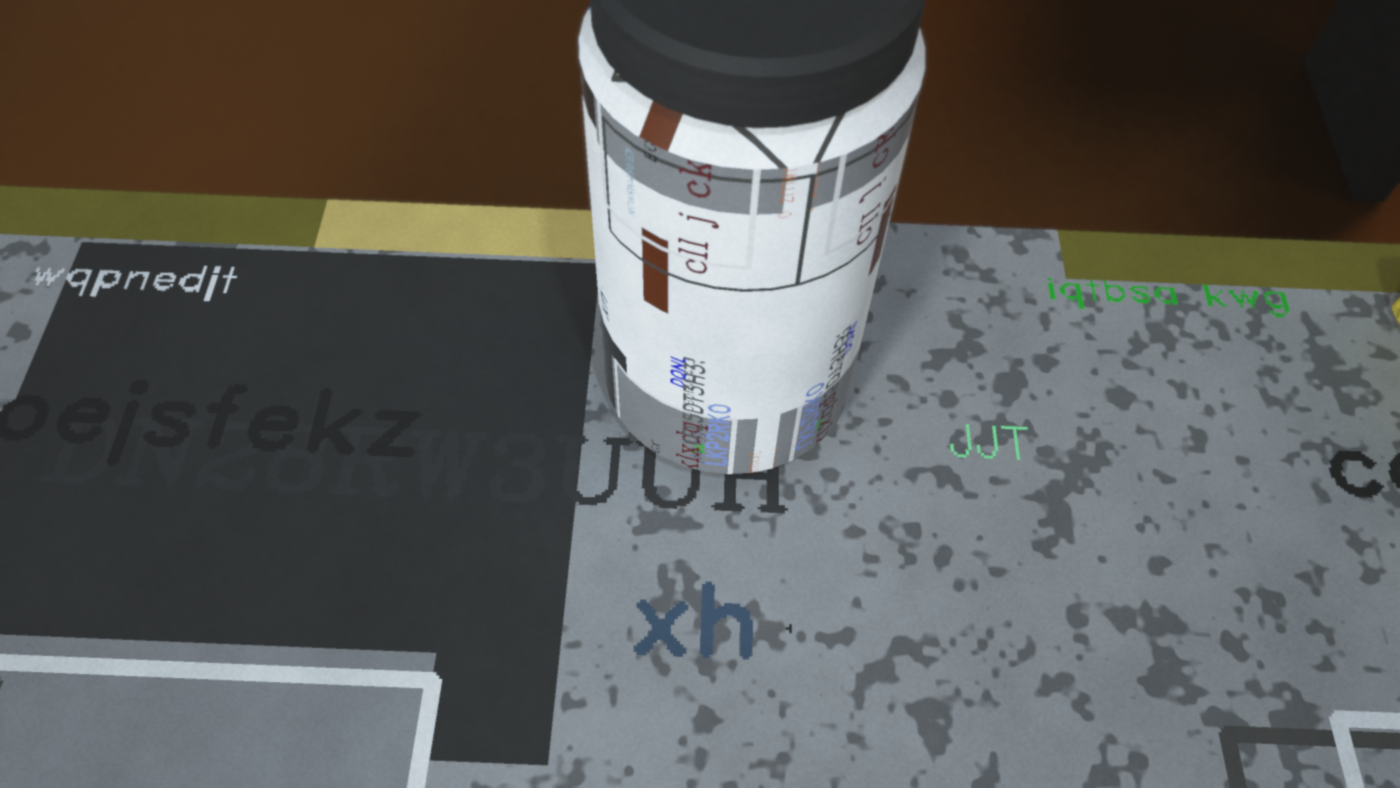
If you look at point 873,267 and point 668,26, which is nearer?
point 668,26

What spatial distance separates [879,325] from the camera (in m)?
0.322

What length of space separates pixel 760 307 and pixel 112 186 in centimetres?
122.8

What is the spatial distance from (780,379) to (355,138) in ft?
3.804

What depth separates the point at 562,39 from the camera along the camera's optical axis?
1.406 m

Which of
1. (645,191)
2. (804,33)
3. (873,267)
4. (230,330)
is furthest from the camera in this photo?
(230,330)

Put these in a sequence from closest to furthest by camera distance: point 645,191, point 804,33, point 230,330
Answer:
point 804,33 → point 645,191 → point 230,330

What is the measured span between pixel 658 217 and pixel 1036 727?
142mm

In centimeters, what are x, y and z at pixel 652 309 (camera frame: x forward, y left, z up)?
(24.3, 1.0, 1.7)

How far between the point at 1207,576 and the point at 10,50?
149.7 cm

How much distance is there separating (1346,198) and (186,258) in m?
1.297

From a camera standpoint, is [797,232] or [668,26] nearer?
[668,26]

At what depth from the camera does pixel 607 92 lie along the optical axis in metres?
0.208

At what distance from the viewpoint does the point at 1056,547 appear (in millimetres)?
286

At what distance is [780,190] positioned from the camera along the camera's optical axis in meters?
0.206

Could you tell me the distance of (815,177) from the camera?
0.672ft

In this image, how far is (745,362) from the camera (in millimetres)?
249

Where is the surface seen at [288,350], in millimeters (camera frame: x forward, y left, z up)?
(313, 109, 12)

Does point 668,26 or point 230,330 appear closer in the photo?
point 668,26

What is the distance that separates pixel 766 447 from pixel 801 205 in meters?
0.084

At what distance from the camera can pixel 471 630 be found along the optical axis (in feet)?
0.891

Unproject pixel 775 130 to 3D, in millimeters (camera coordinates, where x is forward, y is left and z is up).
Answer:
(200, -13, 45)

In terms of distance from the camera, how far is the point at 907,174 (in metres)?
1.298
